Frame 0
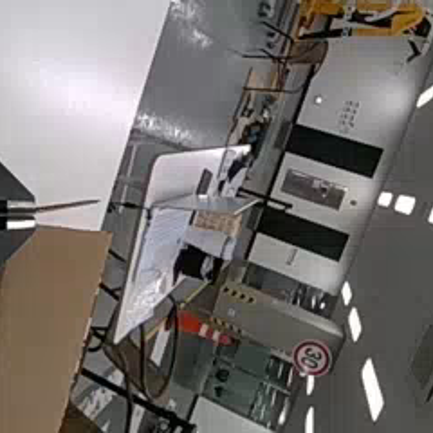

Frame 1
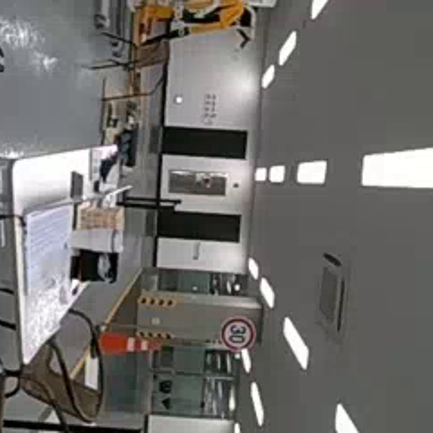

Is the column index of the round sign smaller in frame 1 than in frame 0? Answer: yes
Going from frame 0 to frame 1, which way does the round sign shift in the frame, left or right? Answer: left
